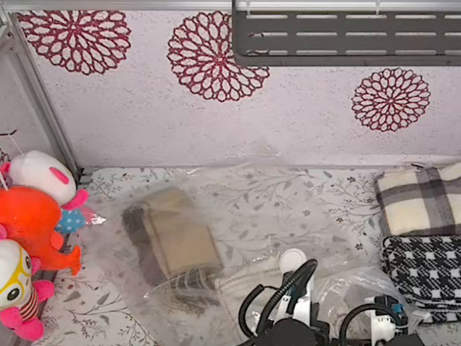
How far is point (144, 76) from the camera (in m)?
1.083
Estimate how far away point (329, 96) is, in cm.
113.6
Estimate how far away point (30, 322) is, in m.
0.914
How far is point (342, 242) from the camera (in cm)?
110.4
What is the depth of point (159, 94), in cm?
111.9
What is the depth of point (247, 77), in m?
1.095
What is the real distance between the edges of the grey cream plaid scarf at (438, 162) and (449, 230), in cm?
17.4
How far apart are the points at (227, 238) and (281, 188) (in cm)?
18.1
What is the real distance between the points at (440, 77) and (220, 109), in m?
0.472
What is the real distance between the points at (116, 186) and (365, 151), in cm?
58.5
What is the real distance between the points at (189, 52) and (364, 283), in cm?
58.3
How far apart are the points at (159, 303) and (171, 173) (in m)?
0.357
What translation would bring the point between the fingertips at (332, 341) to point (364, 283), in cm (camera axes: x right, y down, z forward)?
4.5, -10.8, -8.2
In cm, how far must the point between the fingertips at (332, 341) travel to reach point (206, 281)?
27.3
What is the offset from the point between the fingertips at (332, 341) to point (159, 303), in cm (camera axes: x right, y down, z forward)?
-32.3, -4.8, 9.9
